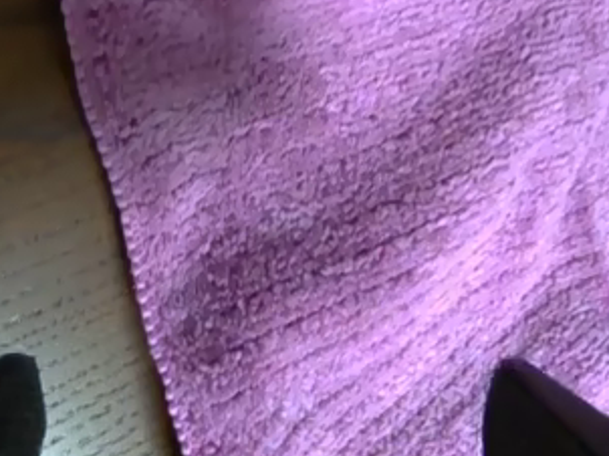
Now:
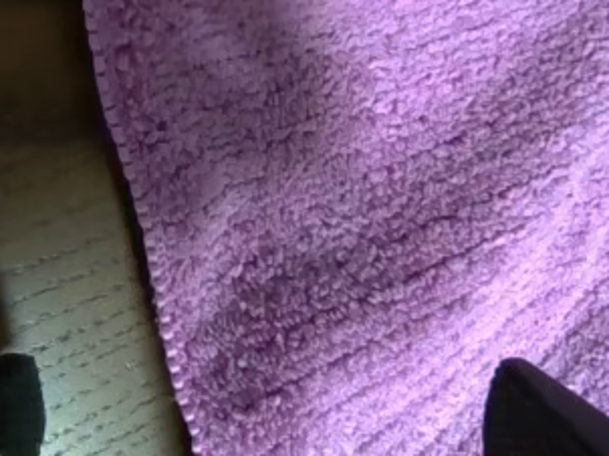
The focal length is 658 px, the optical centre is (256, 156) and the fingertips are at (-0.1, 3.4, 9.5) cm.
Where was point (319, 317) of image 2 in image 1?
[276, 286]
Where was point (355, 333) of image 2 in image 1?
[308, 300]
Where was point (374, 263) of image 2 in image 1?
[327, 241]
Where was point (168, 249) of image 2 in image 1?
[141, 225]
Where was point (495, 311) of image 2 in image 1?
[444, 287]
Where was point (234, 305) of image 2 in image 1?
[202, 277]
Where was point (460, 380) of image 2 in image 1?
[416, 350]
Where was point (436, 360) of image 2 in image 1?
[387, 328]
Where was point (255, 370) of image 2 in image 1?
[219, 330]
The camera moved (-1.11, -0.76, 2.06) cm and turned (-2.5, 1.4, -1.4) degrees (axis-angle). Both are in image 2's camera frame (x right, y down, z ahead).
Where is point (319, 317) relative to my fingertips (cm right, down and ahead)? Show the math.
In image 1: (276, 286)
Lens distortion: small
Corrected for the turn = (276, 286) rotated by (2.5, -1.4, 1.4) degrees = (257, 257)
Disparity in x = 257 - 319 = -62 px
Pixels from centre = 257 - 256 = 1 px
Depth = (focal length × move right - pixels from centre × move ahead) / disparity = (658 × (-1.11) - 1 × 2.06) / (-62) = (-730.38 - 2.06) / (-62) = -732.44 / (-62) = 11.8 cm
Right of the camera = (x - centre x) × depth / focal length = (319 - 256) × 11.8 / 658 = 1.1 cm
Down from the camera = (y - centre y) × depth / focal length = (317 - 156) × 11.8 / 658 = 2.9 cm
Offset = (right, down, depth) - fingertips = (1.1, 2.9, 11.8) - (-0.1, 3.4, 9.5) = (1.2, -0.5, 2.3) cm
Between the fingers? no
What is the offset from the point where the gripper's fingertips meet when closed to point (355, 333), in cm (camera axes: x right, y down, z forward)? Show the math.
In image 1: (308, 300)
Lens distortion: small
Corrected for the turn = (308, 300) rotated by (2.5, -1.4, 1.4) degrees = (288, 271)
Disparity in x = 288 - 355 = -67 px
Pixels from centre = 288 - 256 = 32 px
Depth = (focal length × move right - pixels from centre × move ahead) / disparity = (658 × (-1.11) - 32 × 2.06) / (-67) = (-730.38 - 65.92) / (-67) = -796.3 / (-67) = 11.9 cm
Right of the camera = (x - centre x) × depth / focal length = (355 - 256) × 11.9 / 658 = 1.8 cm
Down from the camera = (y - centre y) × depth / focal length = (333 - 156) × 11.9 / 658 = 3.2 cm
Offset = (right, down, depth) - fingertips = (1.8, 3.2, 11.9) - (-0.1, 3.4, 9.5) = (1.9, -0.2, 2.4) cm
Between the fingers? no
